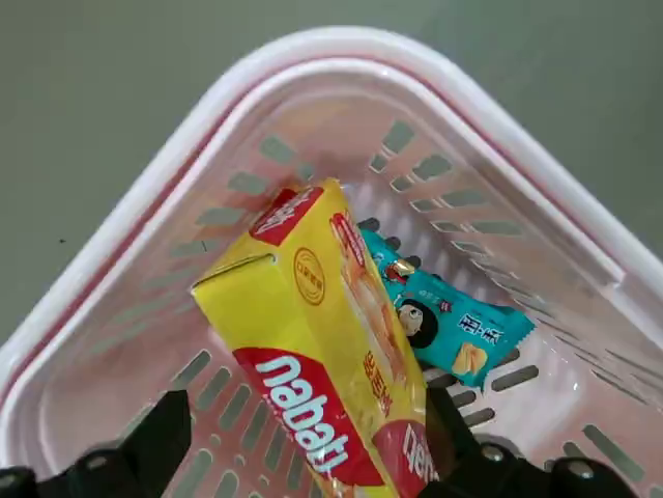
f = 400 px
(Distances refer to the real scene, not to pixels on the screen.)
A straight line from the point at x=252, y=231 to the point at x=323, y=314 would be 0.05 meters long.
Between the point at x=598, y=432 and the point at x=323, y=314, the one more in the foreground is the point at x=323, y=314.
The depth at the point at x=585, y=356 is 0.22 meters.
